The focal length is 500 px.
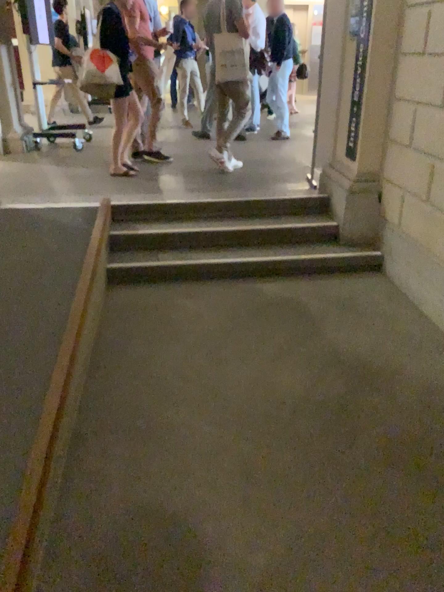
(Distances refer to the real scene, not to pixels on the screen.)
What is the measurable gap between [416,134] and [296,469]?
7.33 ft

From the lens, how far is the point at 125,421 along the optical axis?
7.36ft

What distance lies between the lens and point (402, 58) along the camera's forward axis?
128 inches

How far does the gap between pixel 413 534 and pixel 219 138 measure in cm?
403

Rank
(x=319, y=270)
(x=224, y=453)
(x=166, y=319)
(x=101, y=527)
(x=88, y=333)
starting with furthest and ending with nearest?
(x=319, y=270)
(x=166, y=319)
(x=88, y=333)
(x=224, y=453)
(x=101, y=527)

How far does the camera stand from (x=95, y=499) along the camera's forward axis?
1843 mm

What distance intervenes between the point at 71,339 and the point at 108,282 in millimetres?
1132

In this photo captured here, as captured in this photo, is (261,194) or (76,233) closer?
(76,233)

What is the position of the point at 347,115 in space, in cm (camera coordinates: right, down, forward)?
(102, -141, 402)

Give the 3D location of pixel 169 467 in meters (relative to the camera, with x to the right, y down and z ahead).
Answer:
(-0.21, 0.71, 1.99)

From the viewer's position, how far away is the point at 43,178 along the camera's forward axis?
4.69 m

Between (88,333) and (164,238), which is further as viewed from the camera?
(164,238)

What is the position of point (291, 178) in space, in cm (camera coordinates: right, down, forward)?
(68, -107, 477)

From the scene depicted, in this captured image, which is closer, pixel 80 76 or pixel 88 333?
pixel 88 333

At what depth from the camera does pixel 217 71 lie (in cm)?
461

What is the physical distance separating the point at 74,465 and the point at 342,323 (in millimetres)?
1758

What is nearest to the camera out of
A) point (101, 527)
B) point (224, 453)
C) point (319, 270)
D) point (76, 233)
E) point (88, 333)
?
point (101, 527)

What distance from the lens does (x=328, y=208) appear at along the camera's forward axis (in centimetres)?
408

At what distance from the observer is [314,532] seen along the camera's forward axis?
1725mm

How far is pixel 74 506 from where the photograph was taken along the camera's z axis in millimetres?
1814

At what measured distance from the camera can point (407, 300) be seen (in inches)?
130

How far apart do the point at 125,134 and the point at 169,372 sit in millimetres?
2859

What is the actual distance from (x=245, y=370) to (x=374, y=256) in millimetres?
1719
